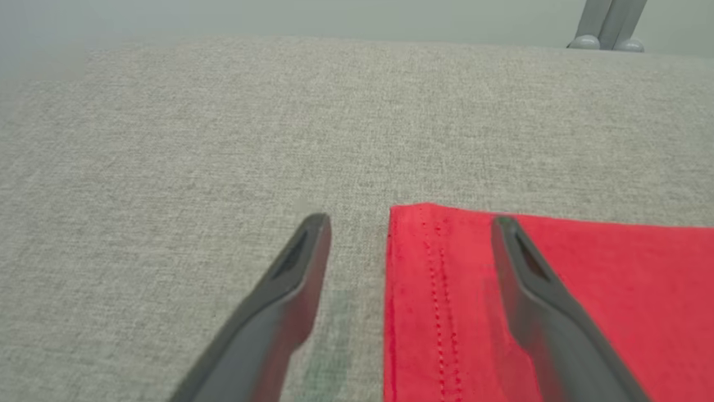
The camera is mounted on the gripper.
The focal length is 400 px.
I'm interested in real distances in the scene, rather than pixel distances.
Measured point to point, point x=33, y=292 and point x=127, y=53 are 17.8 cm apart.
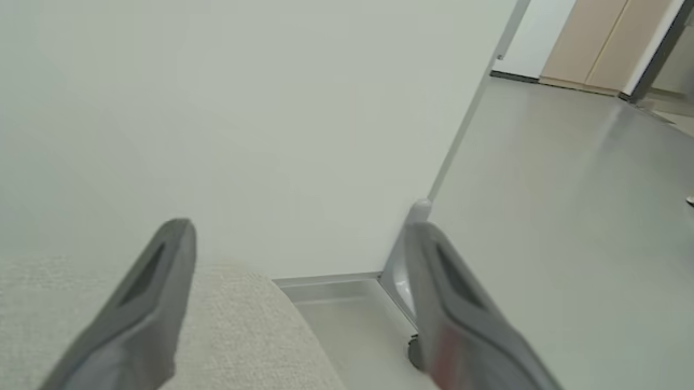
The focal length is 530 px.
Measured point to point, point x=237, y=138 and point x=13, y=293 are 40.4 cm apart.
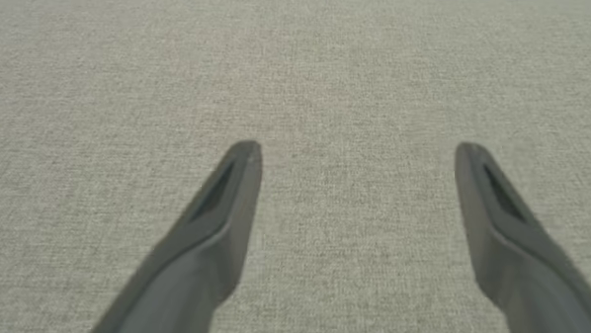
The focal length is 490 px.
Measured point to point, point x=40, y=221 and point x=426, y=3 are 28.5 cm apart.
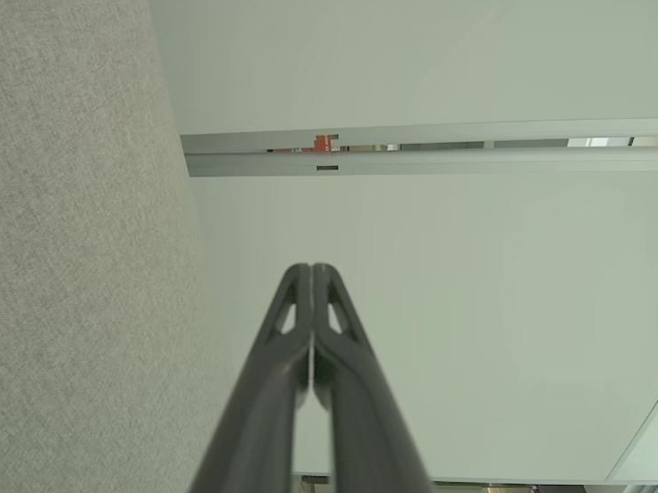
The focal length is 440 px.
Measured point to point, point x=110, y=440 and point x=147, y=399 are 4.9 cm apart.
